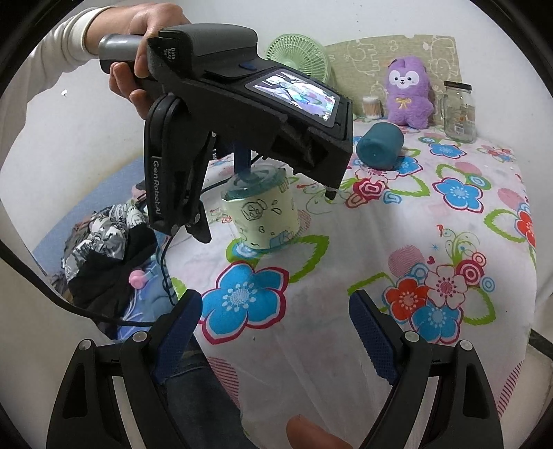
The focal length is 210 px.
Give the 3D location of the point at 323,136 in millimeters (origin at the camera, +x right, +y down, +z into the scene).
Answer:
(21, -42, 83)

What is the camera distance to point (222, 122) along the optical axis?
0.294 feet

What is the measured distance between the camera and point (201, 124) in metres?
0.094

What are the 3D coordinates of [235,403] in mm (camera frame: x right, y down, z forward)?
(-27, 116, 112)

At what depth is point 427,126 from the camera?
0.401m

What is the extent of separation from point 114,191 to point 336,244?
158.4 cm

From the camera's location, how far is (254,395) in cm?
11.2

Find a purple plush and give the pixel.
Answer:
(410, 93)

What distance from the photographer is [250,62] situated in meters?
0.092

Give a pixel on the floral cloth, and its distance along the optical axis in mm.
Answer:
(397,225), 193 mm

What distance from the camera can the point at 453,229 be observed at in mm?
161

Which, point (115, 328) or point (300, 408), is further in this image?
point (115, 328)

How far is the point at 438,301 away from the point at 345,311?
0.075 meters

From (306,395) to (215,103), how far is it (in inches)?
6.67

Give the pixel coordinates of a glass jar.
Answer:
(460, 111)

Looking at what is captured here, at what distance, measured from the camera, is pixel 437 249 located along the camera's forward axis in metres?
0.153

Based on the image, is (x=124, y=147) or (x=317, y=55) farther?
(x=124, y=147)

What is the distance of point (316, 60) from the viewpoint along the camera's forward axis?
1.418ft

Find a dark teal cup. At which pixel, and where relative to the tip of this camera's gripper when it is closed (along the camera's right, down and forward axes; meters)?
[380, 145], offset (0.151, -0.167, 0.131)

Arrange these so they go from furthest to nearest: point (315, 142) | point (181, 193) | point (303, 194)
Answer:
point (303, 194)
point (181, 193)
point (315, 142)

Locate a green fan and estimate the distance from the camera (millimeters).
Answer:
(299, 57), 439 millimeters

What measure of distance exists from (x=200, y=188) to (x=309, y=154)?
0.086 meters
